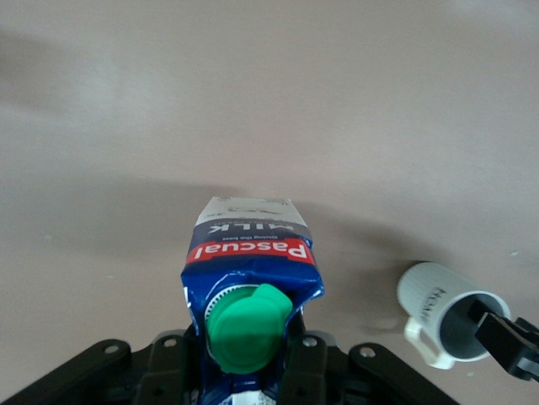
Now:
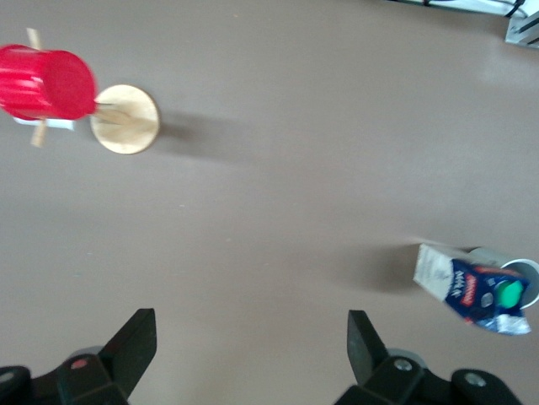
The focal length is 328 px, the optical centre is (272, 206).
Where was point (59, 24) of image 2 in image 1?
out of view
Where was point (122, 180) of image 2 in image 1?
out of view
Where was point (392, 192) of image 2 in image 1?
[306, 177]
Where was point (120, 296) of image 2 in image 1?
out of view
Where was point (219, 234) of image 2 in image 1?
[32, 230]
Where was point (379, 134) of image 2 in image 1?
[289, 85]
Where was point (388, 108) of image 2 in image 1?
[305, 43]
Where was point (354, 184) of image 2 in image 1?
[247, 161]
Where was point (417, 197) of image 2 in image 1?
[341, 187]
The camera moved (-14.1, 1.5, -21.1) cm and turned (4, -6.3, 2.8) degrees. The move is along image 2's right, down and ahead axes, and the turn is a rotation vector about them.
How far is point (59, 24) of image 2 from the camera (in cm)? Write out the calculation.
In image 1: out of view, so can't triangulate
Depth by eye ~ 58.9 cm
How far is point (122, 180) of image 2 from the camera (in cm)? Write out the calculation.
In image 1: out of view, so can't triangulate
Depth by eye ~ 61.9 cm
